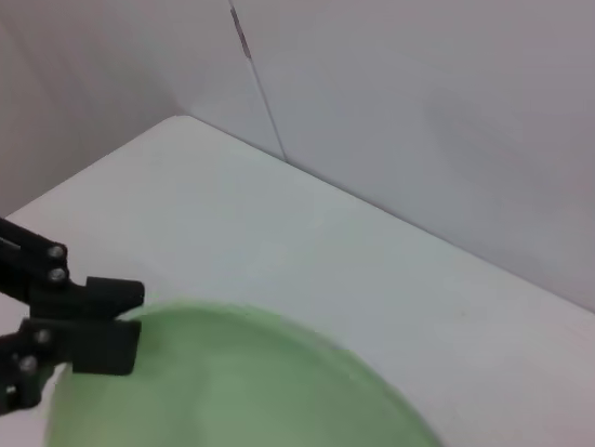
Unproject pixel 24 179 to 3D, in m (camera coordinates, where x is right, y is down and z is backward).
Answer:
(-0.563, -0.091, -1.389)

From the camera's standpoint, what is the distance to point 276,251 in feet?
1.85

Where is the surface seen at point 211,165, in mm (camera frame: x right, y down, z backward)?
(-90, -62, -694)

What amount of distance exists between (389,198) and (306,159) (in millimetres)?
110

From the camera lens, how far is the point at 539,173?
0.39 metres

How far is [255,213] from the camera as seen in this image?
61.1 centimetres

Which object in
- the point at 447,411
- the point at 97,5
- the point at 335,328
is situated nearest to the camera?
the point at 447,411

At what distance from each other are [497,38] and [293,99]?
0.24 m

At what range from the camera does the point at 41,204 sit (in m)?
0.73

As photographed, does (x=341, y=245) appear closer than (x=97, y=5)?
Yes

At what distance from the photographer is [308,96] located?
1.772 feet

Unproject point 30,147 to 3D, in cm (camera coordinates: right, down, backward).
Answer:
(-54.2, -15.4, -136.9)

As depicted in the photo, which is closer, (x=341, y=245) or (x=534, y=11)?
(x=534, y=11)

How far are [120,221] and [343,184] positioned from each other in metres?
0.23

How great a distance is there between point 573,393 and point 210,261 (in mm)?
313

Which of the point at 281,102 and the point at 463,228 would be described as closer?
the point at 463,228

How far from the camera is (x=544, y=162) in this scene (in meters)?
0.38

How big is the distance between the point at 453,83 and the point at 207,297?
0.881 ft

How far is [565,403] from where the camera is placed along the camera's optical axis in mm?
389

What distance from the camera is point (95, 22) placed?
83.3cm

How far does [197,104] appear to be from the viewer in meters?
0.74

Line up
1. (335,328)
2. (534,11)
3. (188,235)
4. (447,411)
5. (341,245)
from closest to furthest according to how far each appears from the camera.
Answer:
(534,11), (447,411), (335,328), (341,245), (188,235)

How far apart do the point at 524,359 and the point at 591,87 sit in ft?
0.60
